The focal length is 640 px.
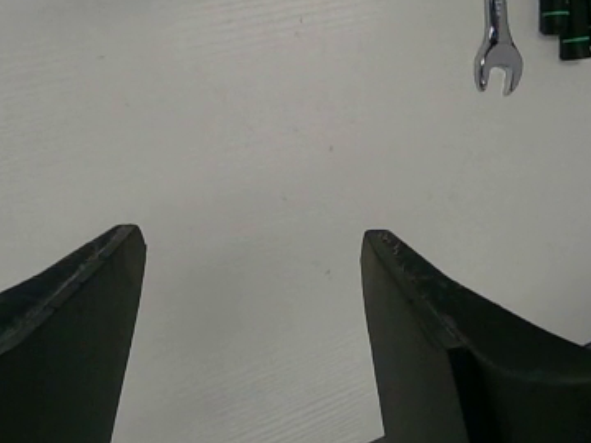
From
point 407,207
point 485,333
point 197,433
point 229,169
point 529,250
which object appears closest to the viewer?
point 485,333

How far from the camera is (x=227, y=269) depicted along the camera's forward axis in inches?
13.96

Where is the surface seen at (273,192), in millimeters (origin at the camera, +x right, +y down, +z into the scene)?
(-12, -16, 356)

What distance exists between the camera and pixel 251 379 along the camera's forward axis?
1.231 ft

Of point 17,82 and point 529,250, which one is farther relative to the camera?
point 529,250

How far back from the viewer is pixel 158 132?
0.322 metres

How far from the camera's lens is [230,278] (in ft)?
1.168

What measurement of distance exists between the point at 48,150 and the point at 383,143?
18.7cm

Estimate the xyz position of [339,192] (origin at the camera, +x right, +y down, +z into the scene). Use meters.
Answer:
(0.025, -0.017, 0.373)

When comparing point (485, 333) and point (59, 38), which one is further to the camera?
point (59, 38)

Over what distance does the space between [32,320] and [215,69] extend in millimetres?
255

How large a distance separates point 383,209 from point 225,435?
0.160 meters

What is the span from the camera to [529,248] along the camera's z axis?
0.445 meters

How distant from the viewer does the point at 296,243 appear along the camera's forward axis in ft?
1.210

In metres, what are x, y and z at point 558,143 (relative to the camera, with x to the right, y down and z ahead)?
(0.179, -0.053, 0.438)

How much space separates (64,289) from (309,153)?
26.6 centimetres

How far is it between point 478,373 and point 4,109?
0.908 feet

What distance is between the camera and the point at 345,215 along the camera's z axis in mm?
379

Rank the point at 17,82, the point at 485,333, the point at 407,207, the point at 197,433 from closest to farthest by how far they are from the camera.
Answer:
the point at 485,333, the point at 17,82, the point at 197,433, the point at 407,207

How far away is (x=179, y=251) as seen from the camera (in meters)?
0.341

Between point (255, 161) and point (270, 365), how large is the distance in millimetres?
119

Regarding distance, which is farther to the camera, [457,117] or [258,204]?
[457,117]

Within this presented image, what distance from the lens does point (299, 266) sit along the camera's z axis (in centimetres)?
37.3
